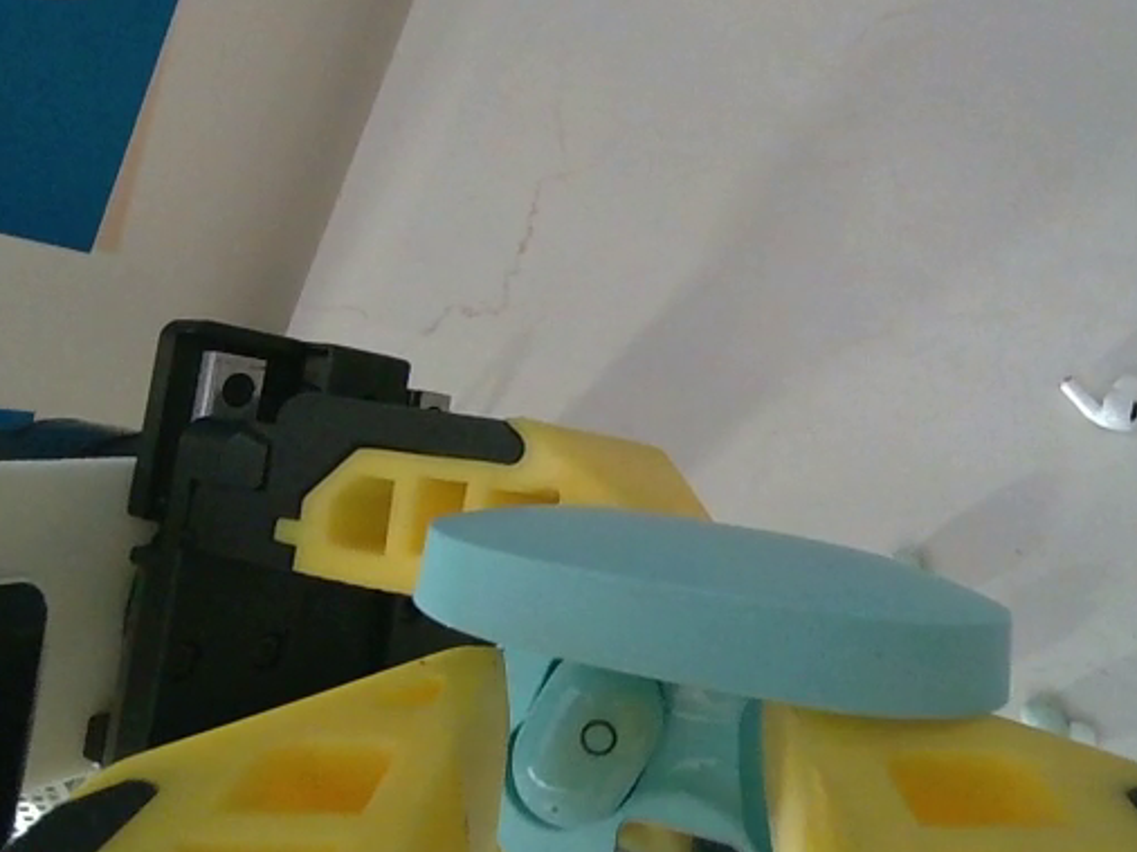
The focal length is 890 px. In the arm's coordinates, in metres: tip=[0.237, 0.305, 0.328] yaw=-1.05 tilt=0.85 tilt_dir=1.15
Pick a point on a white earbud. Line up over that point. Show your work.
White earbud: pixel (1117, 412)
Spot straight below the gripper: (664, 682)
Offset right in the image ≈ 0.021 m
Offset up in the image ≈ 0.065 m
Image right, in the arm's axes = (cos(yaw), sin(yaw)) = (cos(-1.05), sin(-1.05)) = (0.498, -0.867)
Image up, in the arm's axes = (-sin(yaw), cos(yaw)) = (0.867, 0.498)
Move = offset right · image right + offset up · image up = 0.021 · (0.498, -0.867) + 0.065 · (0.867, 0.498) = (0.067, 0.014) m
New position = tip + move = (0.237, 0.305) + (0.067, 0.014) = (0.304, 0.319) m
Distance to move = √(0.067² + 0.014²) = 0.068 m
Lined up to begin with (within 0.02 m)? 0.068 ≥ 0.02, so no
